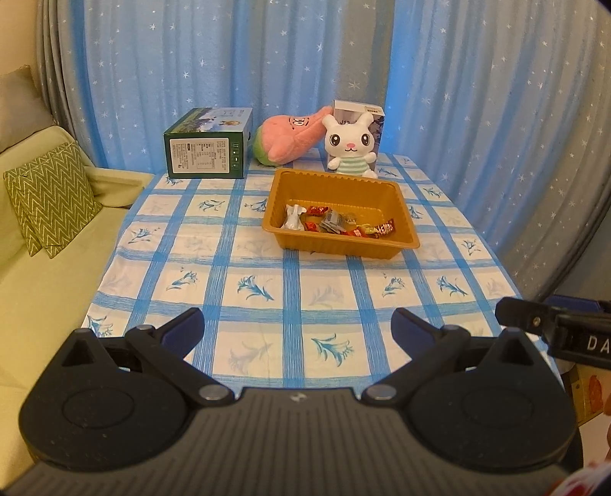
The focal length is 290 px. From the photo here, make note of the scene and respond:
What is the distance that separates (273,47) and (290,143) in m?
0.40

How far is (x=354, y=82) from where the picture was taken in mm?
783

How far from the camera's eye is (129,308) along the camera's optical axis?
385mm

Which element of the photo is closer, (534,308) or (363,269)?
(534,308)

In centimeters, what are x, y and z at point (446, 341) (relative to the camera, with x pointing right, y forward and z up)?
(4.6, 8.2, -3.1)

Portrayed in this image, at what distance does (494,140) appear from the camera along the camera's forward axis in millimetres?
797

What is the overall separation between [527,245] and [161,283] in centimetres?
149.2

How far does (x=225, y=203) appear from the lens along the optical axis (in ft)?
2.03

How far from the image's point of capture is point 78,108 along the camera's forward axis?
94.5 cm

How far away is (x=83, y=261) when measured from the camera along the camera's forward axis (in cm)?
84.5

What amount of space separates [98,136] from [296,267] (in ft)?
4.33

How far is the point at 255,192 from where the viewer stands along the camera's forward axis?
0.66m

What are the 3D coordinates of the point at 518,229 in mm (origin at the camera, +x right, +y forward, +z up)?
(999, 1068, 79)

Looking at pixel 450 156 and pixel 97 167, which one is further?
pixel 97 167

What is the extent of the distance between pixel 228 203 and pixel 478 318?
0.56 metres

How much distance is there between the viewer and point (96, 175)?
105.2 cm

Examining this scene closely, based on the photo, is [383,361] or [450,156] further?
[450,156]
